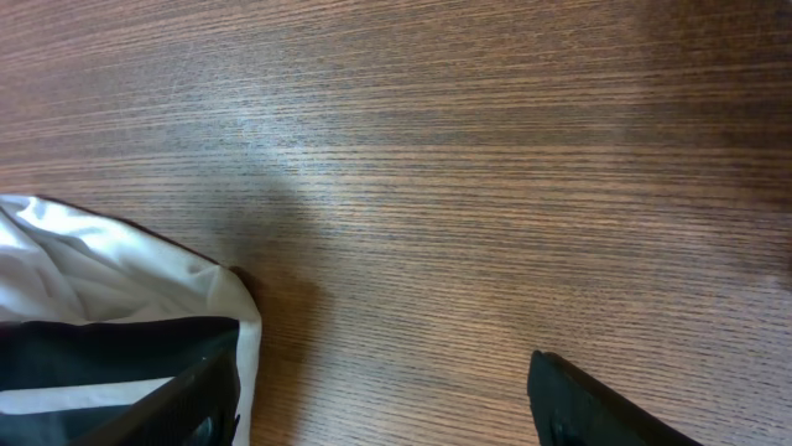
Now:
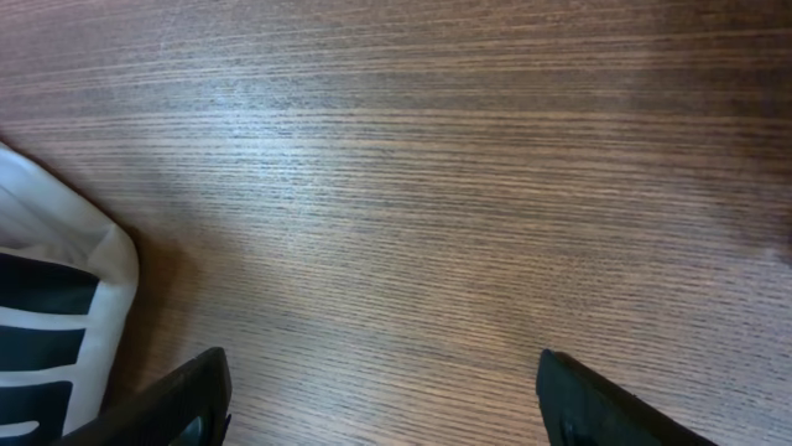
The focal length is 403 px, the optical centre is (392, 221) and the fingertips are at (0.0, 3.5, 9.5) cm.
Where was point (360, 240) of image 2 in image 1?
[366, 273]
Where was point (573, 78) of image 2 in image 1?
[568, 113]
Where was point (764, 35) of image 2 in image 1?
[750, 69]
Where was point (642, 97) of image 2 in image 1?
[636, 130]
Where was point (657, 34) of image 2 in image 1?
[647, 70]
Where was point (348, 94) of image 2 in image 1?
[351, 132]
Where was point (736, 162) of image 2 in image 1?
[732, 192]
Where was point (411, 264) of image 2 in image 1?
[416, 295]
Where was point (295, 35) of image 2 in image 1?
[299, 77]
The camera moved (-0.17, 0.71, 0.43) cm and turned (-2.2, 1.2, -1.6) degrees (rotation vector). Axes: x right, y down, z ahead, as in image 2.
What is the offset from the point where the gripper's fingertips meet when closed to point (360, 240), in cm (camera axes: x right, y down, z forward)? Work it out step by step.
In image 1: (366, 273)
Lens distortion: small
Without the rotation = (366, 273) rotated by (2.2, -1.2, 1.6) degrees = (356, 257)
Parallax in y = 257 - 240 = 17 px
Pixels from centre = 257 - 221 = 36 px
Depth = (focal length * move down - pixels from centre * move ahead) / parallax = (403 * 0.71 - 36 * 0.43) / 17 = (286.13 - 15.48) / 17 = 270.65 / 17 = 15.9 cm
Right of the camera = (x - centre x) * depth / focal length = (360 - 392) * 15.9 / 403 = -1.3 cm
Down from the camera = (y - centre y) * depth / focal length = (240 - 221) * 15.9 / 403 = 0.7 cm
Offset = (right, down, depth) - fingertips = (-1.3, 0.7, 15.9) - (0.0, 3.5, 9.5) = (-1.3, -2.8, 6.4) cm
Would the fingertips close on that exact spot? no
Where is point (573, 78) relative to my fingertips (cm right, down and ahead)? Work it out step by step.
In image 1: (568, 113)
Lens distortion: small
Without the rotation = (568, 113) rotated by (2.2, -1.2, 1.6) degrees = (563, 102)
Parallax in y = 102 - 78 = 24 px
Pixels from centre = 102 - 221 = -119 px
Depth = (focal length * move down - pixels from centre * move ahead) / parallax = (403 * 0.71 - (-119) * 0.43) / 24 = (286.13 - (-51.17)) / 24 = 337.3 / 24 = 14.1 cm
Right of the camera = (x - centre x) * depth / focal length = (573 - 392) * 14.1 / 403 = 6.3 cm
Down from the camera = (y - centre y) * depth / focal length = (78 - 221) * 14.1 / 403 = -5.0 cm
Offset = (right, down, depth) - fingertips = (6.3, -5.0, 14.1) - (0.0, 3.5, 9.5) = (6.3, -8.5, 4.6) cm
Would the fingertips close on that exact spot? no
